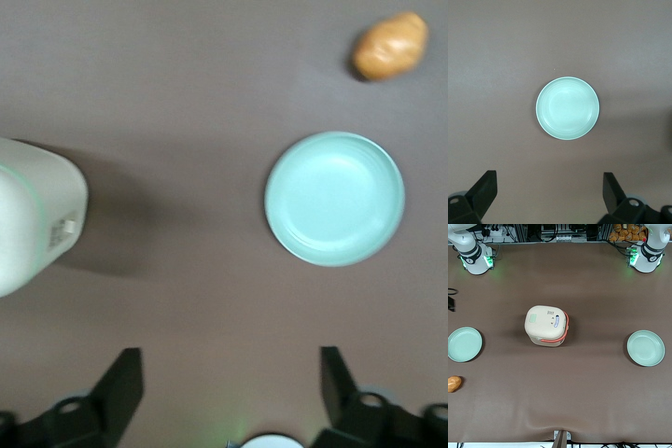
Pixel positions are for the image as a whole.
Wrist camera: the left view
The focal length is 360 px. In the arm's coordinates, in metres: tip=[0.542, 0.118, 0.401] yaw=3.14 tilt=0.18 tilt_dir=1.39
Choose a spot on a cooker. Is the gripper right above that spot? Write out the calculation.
Cooker: pixel (9, 219)
Spot straight below the gripper: (259, 179)
Offset right in the picture: about -0.261 m
Offset up in the picture: about -0.004 m
Picture right, in the arm's axes = (cos(yaw), sin(yaw)) = (cos(3.14), sin(3.14)) = (-1.000, 0.002)
Picture up, in the arm's axes = (-sin(yaw), cos(yaw)) = (-0.002, -1.000)
Move = offset right * picture right + offset up * picture up = -0.261 * (-1.000, 0.002) + (-0.004) * (-0.002, -1.000) = (0.261, 0.003) m
New position = tip + move = (0.542, 0.118) + (0.261, 0.003) = (0.803, 0.121) m
Distance to move = sqrt(0.261^2 + 0.003^2) = 0.261 m
Lined up (within 0.02 m)? 0.261 >= 0.02, so no
